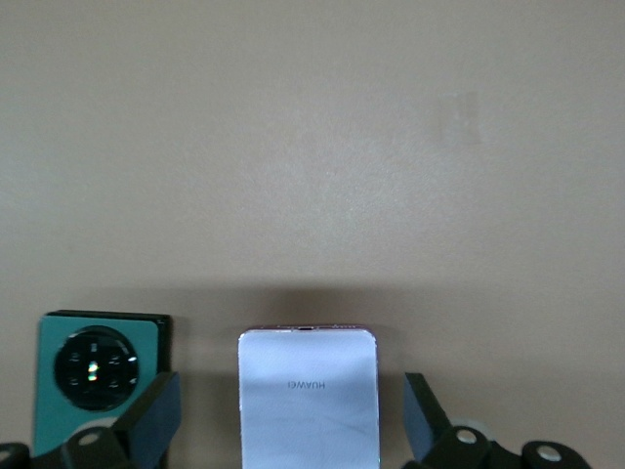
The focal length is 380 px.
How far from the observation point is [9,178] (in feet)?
0.72

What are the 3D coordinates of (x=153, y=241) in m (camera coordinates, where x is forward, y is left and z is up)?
(0.219, 0.094, -0.002)

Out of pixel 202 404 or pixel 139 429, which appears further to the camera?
pixel 202 404

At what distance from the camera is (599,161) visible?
0.688ft

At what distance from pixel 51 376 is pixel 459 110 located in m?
0.27

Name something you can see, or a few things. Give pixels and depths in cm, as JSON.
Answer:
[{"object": "pale phone", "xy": [310, 396], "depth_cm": 18.4}, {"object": "green phone", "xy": [93, 377], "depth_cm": 20.5}]

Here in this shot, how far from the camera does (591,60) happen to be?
0.21 metres

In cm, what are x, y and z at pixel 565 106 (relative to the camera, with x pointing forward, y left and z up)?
(21.0, -14.0, 7.4)

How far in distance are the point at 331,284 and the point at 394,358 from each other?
2.15 inches

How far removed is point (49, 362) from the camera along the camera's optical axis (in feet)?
0.68

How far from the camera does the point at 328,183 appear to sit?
0.21 m

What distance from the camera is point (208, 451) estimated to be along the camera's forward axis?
0.22 m

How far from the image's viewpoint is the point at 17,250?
22.2 centimetres

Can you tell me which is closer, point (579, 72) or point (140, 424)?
point (140, 424)

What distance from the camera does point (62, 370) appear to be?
205 mm

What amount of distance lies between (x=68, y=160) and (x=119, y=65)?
0.06 m

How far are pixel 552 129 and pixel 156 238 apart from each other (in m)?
0.23
